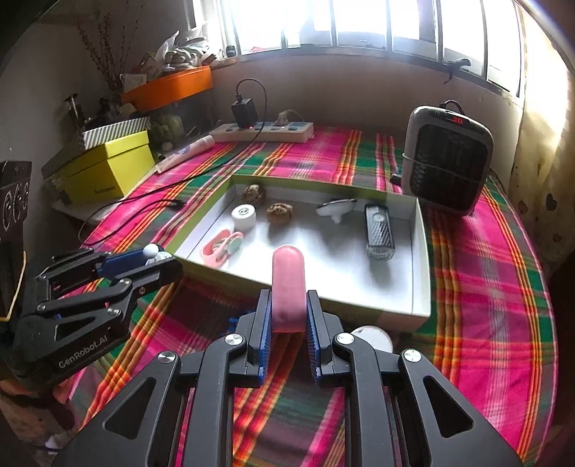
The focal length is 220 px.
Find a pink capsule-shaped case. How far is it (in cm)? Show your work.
Location: (288, 287)
Edge pixels: (289, 245), (289, 332)
Apparent size = 332 - 245 = 87 px
Real size ≈ 4.7 cm
Depth = focal length * real size / apparent size = 220 * 4.7 / 87 = 11.9 cm
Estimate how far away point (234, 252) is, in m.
0.23
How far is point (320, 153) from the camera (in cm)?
38.6
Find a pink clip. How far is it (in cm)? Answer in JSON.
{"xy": [221, 247], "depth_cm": 21.5}
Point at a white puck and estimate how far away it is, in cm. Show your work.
Location: (244, 216)
Edge pixels: (241, 204), (247, 232)
Apparent size = sqrt((247 - 241)^2 + (232 - 204)^2) = 29 px
Real size ≈ 3.4 cm
Depth = focal length * real size / apparent size = 220 * 3.4 / 29 = 25.8 cm
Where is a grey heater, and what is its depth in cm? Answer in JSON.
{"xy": [446, 158], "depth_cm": 19.5}
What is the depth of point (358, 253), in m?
0.21
